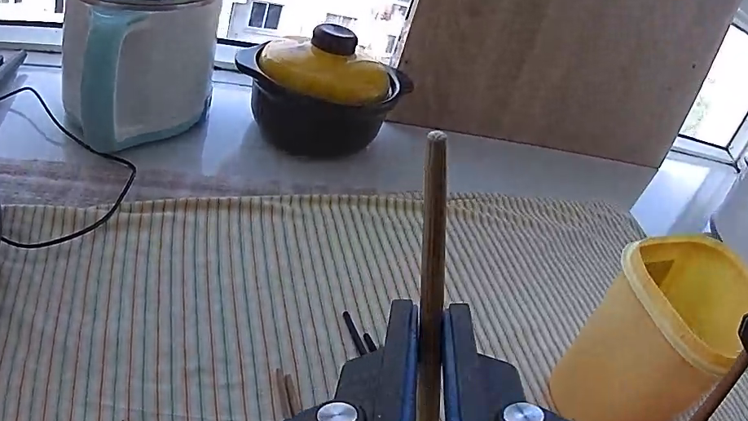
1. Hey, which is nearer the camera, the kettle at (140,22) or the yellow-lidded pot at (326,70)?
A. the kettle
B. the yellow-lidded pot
A
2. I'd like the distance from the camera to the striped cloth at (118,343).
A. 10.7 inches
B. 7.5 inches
A
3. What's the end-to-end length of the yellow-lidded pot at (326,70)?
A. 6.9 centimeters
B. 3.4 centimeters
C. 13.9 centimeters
C
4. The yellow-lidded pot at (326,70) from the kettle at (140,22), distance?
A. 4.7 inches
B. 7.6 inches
B
